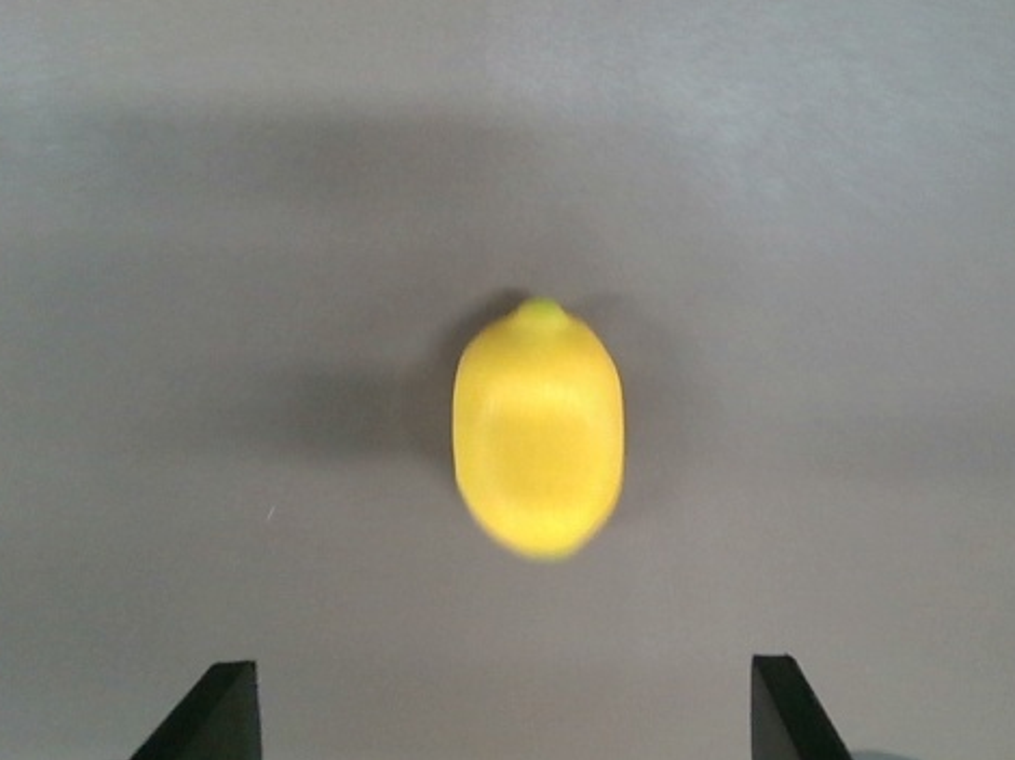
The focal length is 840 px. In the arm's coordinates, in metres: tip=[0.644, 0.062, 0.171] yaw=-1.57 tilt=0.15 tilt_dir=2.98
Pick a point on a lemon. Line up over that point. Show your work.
Lemon: at (540, 435)
Where the gripper would land: (530, 470)
Error right in the picture ≈ 0.004 m
Error up in the picture ≈ 0.012 m
Picture right, in the arm's axes = (cos(yaw), sin(yaw)) = (cos(-1.57), sin(-1.57)) = (0.001, -1.000)
Picture up, in the arm's axes = (-sin(yaw), cos(yaw)) = (1.000, 0.001)
Move = error right × picture right + error up × picture up = 0.004 × (0.001, -1.000) + 0.012 × (1.000, 0.001) = (0.012, -0.004) m
Target = tip + move = (0.644, 0.062) + (0.012, -0.004) = (0.656, 0.058) m
Distance to move = √(0.012² + (-0.004)²) = 0.013 m
Lined up before the move (within 0.02 m)? 0.013 < 0.02, so yes
